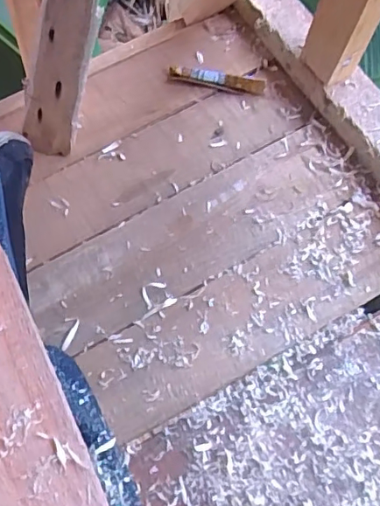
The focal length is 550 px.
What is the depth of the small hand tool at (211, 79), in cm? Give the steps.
Edges: (168, 71), (265, 88)
Actual span across the line of sight ≈ 10.5 cm
Span in pixels = √((265 - 168)² + (88 - 71)²) = 98 px
Depth = focal length × actual span / span in pixels = 550 × 10.5 / 98 = 58.9 cm
